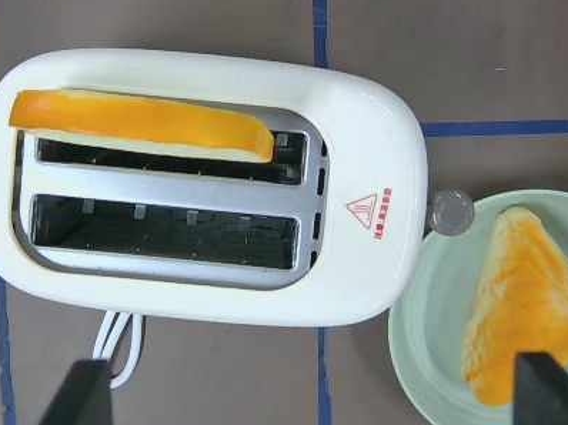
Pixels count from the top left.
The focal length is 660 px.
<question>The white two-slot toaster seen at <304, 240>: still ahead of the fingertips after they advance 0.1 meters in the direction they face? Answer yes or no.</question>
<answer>Yes.</answer>
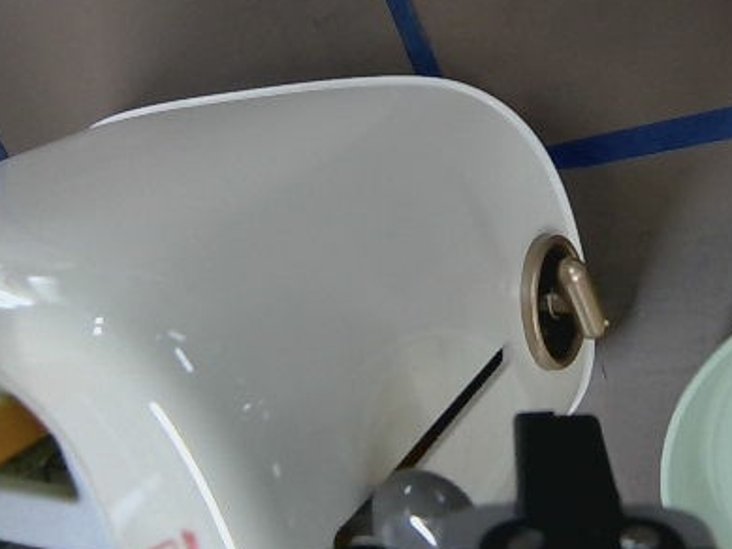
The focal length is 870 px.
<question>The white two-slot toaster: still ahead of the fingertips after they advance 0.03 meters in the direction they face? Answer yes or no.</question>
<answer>No.</answer>
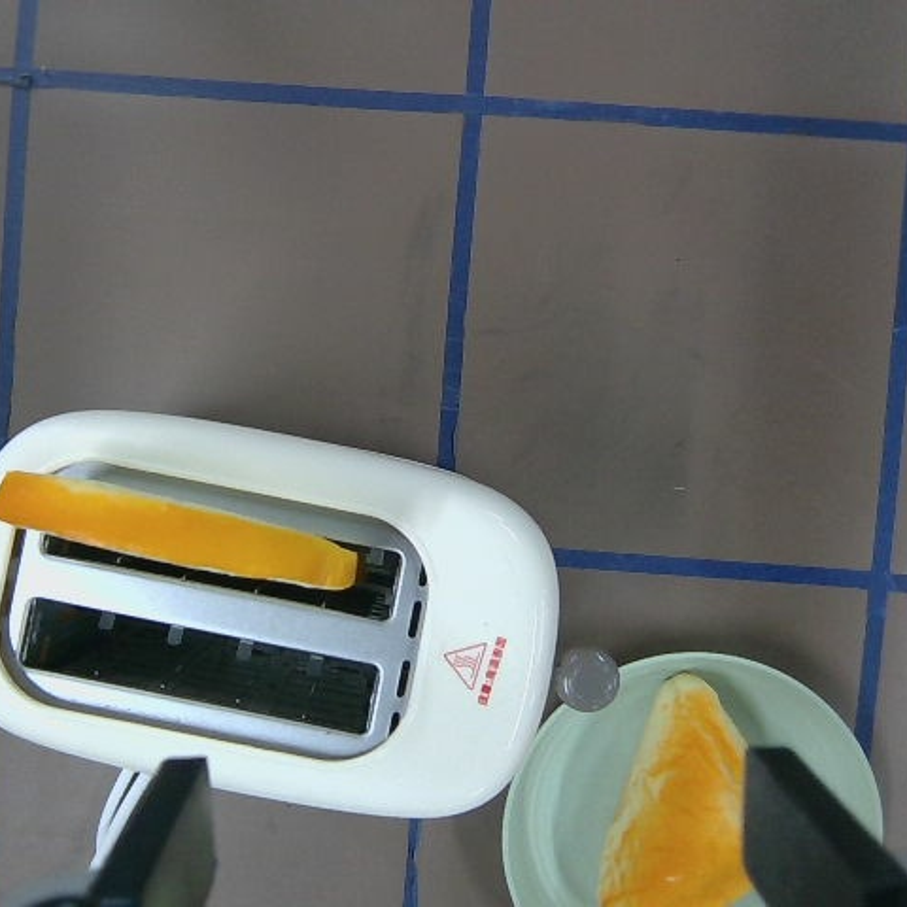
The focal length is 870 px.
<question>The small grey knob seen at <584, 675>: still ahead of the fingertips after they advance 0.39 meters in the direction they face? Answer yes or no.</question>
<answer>No.</answer>
